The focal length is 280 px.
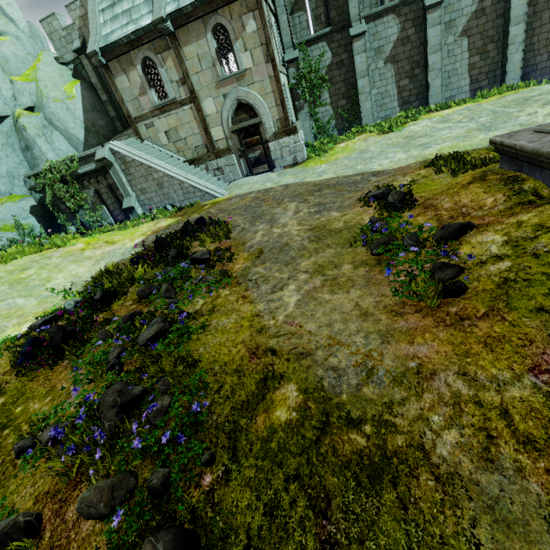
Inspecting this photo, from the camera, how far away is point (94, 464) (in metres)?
3.08

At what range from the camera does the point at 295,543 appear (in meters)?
2.10

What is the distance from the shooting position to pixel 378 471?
7.66 ft

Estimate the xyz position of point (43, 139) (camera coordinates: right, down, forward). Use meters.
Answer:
(-13.69, -8.00, 16.25)

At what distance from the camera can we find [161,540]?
2.07 meters

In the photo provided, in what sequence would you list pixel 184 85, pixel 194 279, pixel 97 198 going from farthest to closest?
pixel 97 198 > pixel 184 85 > pixel 194 279

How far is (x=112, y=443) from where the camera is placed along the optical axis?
328 cm

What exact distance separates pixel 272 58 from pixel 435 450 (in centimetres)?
1544

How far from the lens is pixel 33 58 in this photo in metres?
17.1

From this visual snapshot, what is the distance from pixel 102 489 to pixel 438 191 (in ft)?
25.4

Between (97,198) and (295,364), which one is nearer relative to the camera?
(295,364)

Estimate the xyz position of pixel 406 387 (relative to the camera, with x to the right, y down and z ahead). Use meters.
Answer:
(1.38, 1.17, 2.88)

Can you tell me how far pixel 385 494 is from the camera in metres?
2.19

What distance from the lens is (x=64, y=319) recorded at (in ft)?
22.0

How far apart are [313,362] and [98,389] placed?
3.36 metres

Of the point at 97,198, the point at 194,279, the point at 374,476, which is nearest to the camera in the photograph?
the point at 374,476

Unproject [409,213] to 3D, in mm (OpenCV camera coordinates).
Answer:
(2858, -1306, 5844)

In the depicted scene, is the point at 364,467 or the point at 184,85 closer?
the point at 364,467

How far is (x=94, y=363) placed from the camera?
4.50 metres

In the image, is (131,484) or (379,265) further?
(379,265)

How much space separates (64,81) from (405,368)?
24.9 m

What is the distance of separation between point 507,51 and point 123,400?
21.9m

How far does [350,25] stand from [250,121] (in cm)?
779
